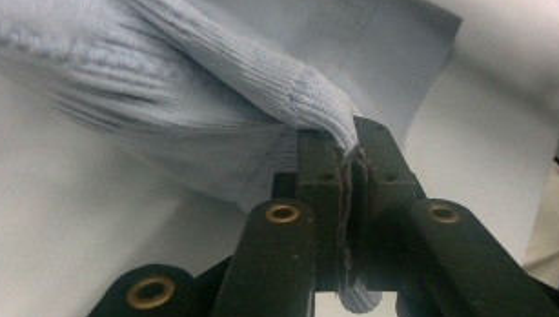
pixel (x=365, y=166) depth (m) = 0.09
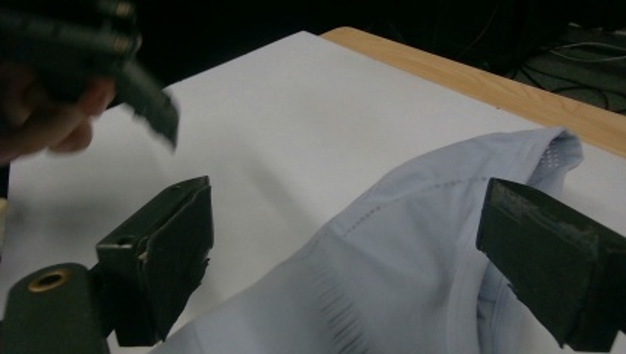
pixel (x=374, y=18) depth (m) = 1.53
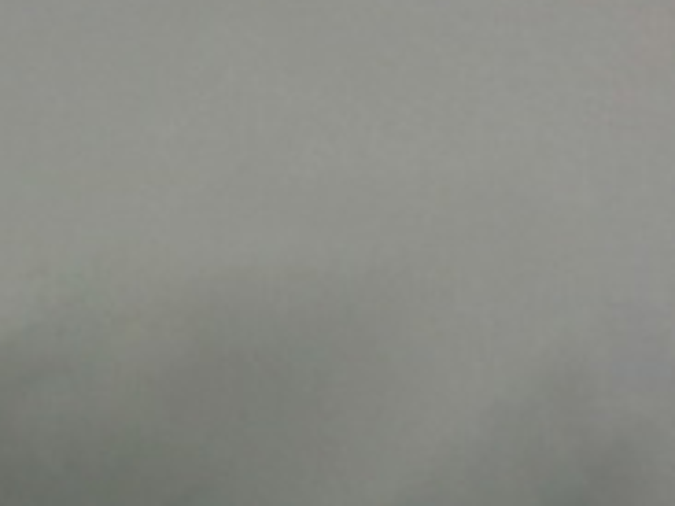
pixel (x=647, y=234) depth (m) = 0.17
